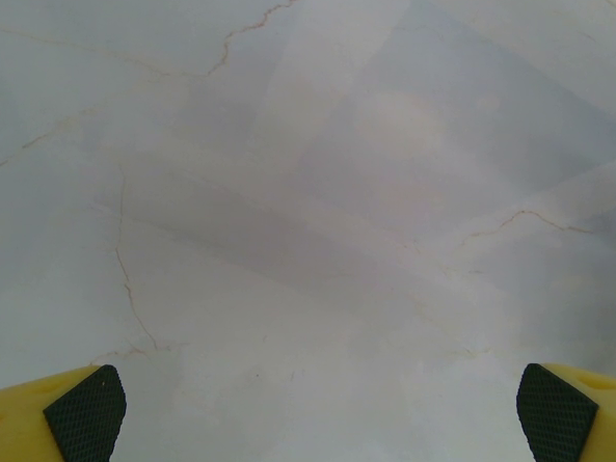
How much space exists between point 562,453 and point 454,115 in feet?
0.802

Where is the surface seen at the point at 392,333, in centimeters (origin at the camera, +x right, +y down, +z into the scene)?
(4.5, 5.5, 21.6)

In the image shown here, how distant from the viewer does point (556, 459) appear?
0.080m

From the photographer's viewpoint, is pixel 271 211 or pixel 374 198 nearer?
pixel 271 211

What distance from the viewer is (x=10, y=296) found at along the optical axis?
162 millimetres

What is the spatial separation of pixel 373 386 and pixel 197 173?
13.8 cm

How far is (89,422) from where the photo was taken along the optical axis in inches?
3.23

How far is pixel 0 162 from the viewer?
17.5cm

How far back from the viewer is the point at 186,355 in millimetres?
178

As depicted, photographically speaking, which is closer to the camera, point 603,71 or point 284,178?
point 284,178

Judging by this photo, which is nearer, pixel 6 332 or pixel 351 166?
pixel 6 332

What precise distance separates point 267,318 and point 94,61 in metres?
0.153

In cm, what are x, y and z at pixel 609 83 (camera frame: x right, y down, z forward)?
(27.5, -13.5, 36.6)

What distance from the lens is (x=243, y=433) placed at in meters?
0.176

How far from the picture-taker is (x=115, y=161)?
0.191m

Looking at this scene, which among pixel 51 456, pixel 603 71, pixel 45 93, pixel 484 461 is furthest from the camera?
pixel 603 71

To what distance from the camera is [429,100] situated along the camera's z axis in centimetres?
27.8

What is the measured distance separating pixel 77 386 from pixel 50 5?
20.6cm

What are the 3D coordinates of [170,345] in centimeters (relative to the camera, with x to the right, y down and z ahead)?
(-5.9, 4.9, 17.7)

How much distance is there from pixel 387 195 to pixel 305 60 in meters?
0.097

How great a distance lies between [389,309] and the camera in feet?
0.720

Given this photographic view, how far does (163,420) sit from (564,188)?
0.307 metres

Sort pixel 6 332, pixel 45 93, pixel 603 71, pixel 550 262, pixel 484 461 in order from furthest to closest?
pixel 603 71
pixel 550 262
pixel 484 461
pixel 45 93
pixel 6 332
